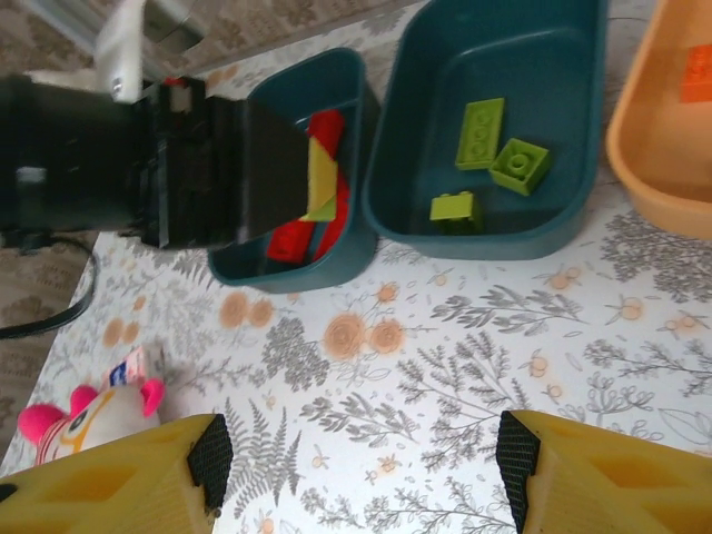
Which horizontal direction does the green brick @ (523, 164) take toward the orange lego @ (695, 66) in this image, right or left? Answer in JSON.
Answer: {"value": "right"}
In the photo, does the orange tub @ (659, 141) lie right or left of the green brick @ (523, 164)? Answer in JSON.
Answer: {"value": "right"}
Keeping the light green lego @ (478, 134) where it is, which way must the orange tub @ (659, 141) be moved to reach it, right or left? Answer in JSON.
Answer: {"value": "left"}
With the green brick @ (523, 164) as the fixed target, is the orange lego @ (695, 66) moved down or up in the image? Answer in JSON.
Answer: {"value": "down"}
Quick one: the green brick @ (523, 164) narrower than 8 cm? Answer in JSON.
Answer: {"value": true}
